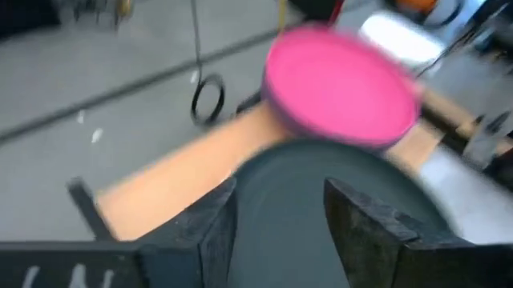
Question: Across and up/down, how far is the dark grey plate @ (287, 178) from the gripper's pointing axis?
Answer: 0.018 metres right and 0.064 metres down

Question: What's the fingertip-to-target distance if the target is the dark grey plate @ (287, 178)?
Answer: 0.153 metres

